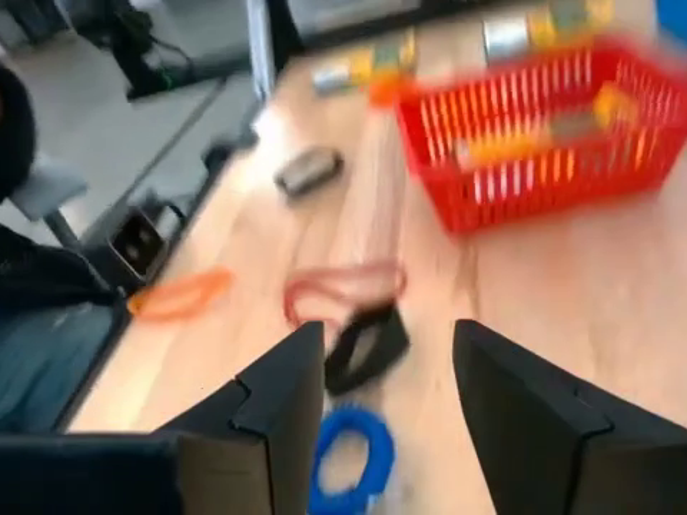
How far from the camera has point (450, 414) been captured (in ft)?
0.67

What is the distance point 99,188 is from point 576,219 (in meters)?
2.80

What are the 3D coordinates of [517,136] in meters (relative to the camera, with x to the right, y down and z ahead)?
(0.125, -0.087, 0.333)

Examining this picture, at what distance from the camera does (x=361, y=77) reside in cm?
51.4

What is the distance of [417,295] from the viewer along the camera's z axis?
0.855 feet

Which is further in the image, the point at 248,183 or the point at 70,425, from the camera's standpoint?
the point at 248,183

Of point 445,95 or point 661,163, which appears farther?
point 445,95

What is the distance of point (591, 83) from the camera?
316 millimetres

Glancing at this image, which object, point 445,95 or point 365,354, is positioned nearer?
point 365,354

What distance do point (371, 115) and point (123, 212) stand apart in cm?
24.6

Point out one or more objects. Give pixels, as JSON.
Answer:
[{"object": "black band", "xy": [367, 348]}, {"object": "blue band", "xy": [348, 458]}]

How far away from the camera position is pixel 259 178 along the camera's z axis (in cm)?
42.3

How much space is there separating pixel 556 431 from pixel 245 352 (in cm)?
22.3

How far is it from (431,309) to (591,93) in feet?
0.66

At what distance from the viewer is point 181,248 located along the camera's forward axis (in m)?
0.37

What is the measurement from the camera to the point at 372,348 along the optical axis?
226 millimetres

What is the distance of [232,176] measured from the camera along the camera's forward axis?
441mm

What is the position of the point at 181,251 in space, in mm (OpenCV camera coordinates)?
(-129, -5, 368)
